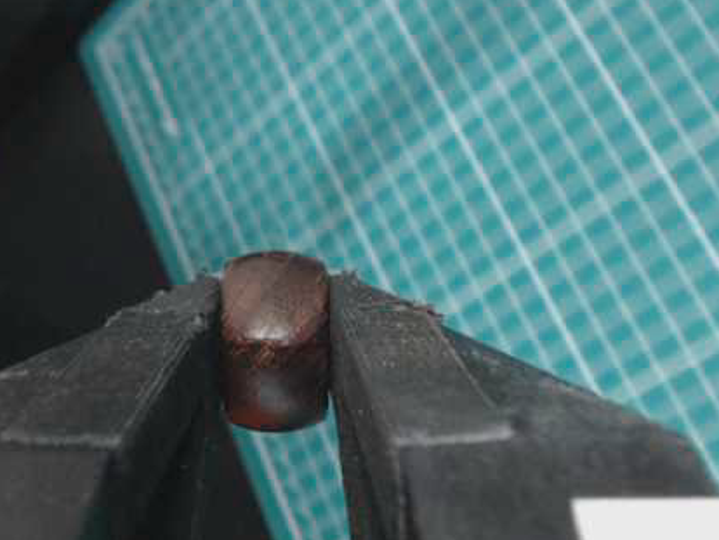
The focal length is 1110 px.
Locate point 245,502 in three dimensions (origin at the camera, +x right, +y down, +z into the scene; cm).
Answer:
(-4.3, 8.8, 41.6)

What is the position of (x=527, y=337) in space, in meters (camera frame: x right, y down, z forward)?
(0.051, 0.021, 0.343)

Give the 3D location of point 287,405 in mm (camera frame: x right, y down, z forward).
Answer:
(-10, 19, 151)

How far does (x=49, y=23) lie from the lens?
1.552 feet

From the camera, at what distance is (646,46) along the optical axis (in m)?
0.320

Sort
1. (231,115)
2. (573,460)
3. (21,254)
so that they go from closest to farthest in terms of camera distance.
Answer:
1. (573,460)
2. (231,115)
3. (21,254)

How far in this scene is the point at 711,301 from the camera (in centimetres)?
30.9

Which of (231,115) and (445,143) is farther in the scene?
(231,115)

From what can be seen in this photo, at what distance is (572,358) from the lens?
0.334 m

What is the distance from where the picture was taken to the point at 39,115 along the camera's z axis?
491 mm

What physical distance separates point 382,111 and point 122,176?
0.445 ft

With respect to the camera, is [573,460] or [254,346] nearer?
[573,460]

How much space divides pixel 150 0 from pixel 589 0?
0.194m

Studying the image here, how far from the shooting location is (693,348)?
312mm

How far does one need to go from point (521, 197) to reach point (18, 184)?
0.851 ft

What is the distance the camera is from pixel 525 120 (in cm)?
34.3

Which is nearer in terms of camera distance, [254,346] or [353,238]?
[254,346]

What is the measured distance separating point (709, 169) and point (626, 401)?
0.230ft

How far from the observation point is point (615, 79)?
0.326m

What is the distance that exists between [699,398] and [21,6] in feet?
1.074

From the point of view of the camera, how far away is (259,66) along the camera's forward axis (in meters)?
0.409

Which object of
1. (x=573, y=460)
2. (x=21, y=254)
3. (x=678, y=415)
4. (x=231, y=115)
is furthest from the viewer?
(x=21, y=254)
